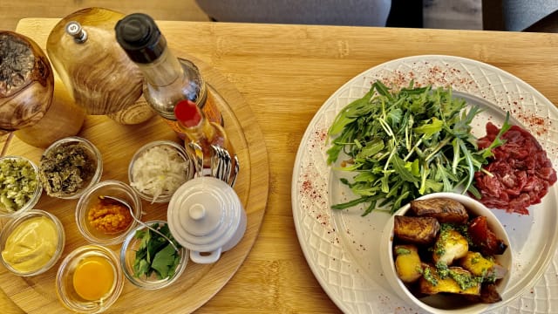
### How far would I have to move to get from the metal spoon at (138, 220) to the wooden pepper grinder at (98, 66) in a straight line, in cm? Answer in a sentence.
Measured in 3D, the distance from the metal spoon at (138, 220) to the wooden pepper grinder at (98, 66) is 15.7 cm.

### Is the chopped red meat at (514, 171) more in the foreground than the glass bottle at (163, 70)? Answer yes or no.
no

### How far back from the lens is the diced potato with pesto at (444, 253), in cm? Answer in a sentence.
From the viewpoint of this photo, the diced potato with pesto at (444, 253) is 51.6 cm away.

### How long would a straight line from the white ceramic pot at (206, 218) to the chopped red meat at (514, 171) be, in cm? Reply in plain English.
Straight-line distance, the white ceramic pot at (206, 218) to the chopped red meat at (514, 171): 29.4 cm.

